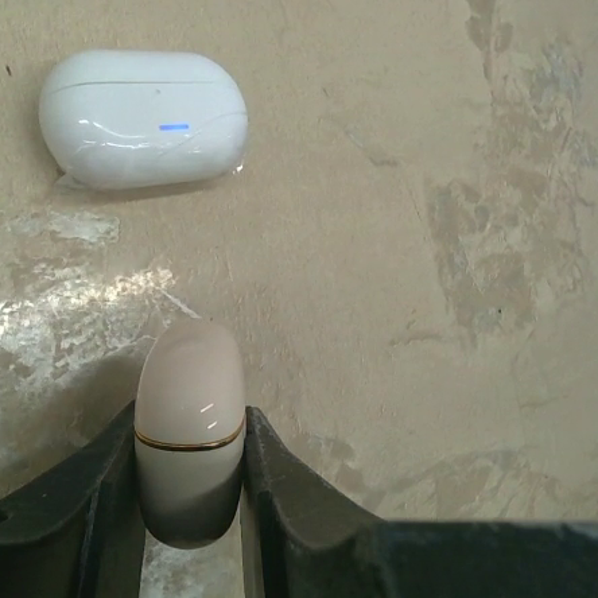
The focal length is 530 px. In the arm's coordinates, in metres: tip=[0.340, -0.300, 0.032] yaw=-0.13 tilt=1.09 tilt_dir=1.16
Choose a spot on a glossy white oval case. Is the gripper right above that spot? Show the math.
Glossy white oval case: at (190, 404)
Where the gripper would land: (164, 415)
Gap right in the image ≈ -0.019 m (as if seen from straight overhead; perspective puts the point's pixel right of the landing spot)
Gap up in the image ≈ 0.001 m
Image right, in the arm's axes = (cos(yaw), sin(yaw)) = (cos(-0.13), sin(-0.13)) = (0.992, -0.130)
Image up, in the arm's axes = (-sin(yaw), cos(yaw)) = (0.130, 0.992)
Move = gap right × image right + gap up × image up = -0.019 × (0.992, -0.130) + 0.001 × (0.130, 0.992) = (-0.019, 0.003) m
New position = tip + move = (0.340, -0.300) + (-0.019, 0.003) = (0.321, -0.297) m
Length of the move = √((-0.019)² + 0.003²) = 0.019 m
Lined up (within 0.02 m)? 0.019 < 0.02, so yes
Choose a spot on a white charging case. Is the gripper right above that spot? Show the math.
White charging case: at (129, 120)
Where the gripper would land: (164, 415)
Gap right in the image ≈ -0.025 m
Gap up in the image ≈ 0.080 m
Image right, in the arm's axes = (cos(yaw), sin(yaw)) = (cos(-0.13), sin(-0.13)) = (0.992, -0.130)
Image up, in the arm's axes = (-sin(yaw), cos(yaw)) = (0.130, 0.992)
Move = gap right × image right + gap up × image up = -0.025 × (0.992, -0.130) + 0.080 × (0.130, 0.992) = (-0.014, 0.083) m
New position = tip + move = (0.340, -0.300) + (-0.014, 0.083) = (0.326, -0.217) m
Length of the move = √((-0.014)² + 0.083²) = 0.084 m
Lined up (within 0.02 m)? 0.084 ≥ 0.02, so no
